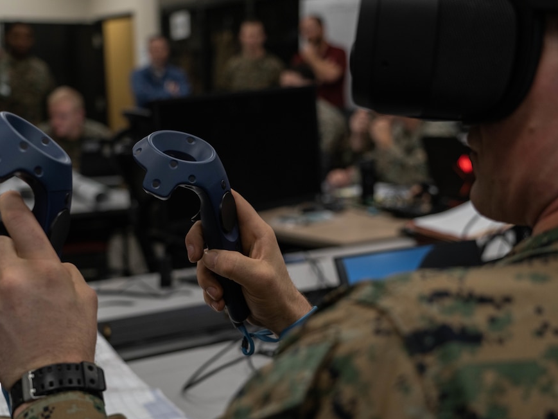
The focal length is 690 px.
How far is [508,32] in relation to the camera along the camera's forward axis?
0.47 metres

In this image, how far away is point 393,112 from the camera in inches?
21.1

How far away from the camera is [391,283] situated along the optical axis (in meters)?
0.41

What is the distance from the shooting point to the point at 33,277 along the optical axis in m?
0.52

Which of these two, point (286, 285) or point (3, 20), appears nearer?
point (286, 285)

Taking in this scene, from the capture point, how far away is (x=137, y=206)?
218 cm

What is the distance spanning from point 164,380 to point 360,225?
1.40 m

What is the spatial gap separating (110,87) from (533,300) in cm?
932

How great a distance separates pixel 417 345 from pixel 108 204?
288 cm

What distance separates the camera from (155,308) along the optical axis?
59.9 inches

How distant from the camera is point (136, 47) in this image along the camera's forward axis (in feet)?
26.9

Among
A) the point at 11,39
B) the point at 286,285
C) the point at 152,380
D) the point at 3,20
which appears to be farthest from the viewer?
the point at 3,20

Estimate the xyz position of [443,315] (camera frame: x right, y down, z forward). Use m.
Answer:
(0.09, 0.06, 0.39)

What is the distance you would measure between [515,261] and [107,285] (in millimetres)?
1390

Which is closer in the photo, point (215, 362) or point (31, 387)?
point (31, 387)

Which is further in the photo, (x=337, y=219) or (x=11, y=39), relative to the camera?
(x=11, y=39)

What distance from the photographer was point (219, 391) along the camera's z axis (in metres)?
1.12

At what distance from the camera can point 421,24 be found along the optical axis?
0.48 metres

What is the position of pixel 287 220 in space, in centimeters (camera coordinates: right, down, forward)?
(3, 4, 261)

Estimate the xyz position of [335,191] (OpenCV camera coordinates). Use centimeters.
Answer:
(27, -9, 325)

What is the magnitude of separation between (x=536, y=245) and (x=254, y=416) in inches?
9.2

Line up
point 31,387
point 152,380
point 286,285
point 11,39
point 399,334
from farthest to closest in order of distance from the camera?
1. point 11,39
2. point 152,380
3. point 286,285
4. point 31,387
5. point 399,334

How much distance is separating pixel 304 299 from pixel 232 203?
169 millimetres
